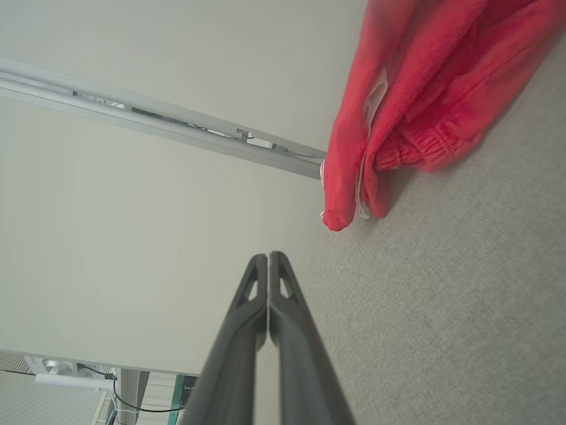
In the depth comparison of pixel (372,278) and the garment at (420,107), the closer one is the garment at (420,107).
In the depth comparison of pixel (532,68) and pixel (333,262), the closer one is pixel (532,68).
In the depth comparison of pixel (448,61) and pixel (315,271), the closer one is pixel (448,61).
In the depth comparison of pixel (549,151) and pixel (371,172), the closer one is pixel (549,151).
